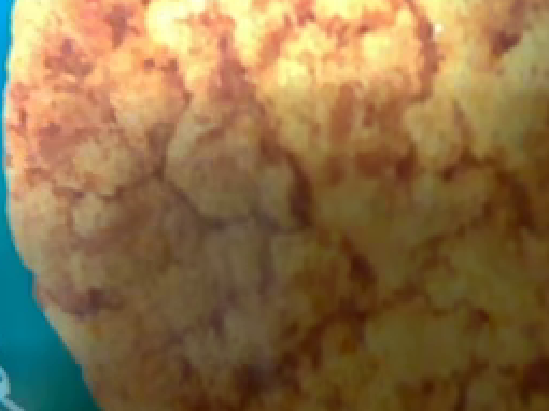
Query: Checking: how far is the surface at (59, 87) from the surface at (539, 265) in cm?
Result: roughly 4.6cm
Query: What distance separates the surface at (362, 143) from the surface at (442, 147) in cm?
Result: roughly 0.7cm
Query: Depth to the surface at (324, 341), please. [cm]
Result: roughly 6.3cm
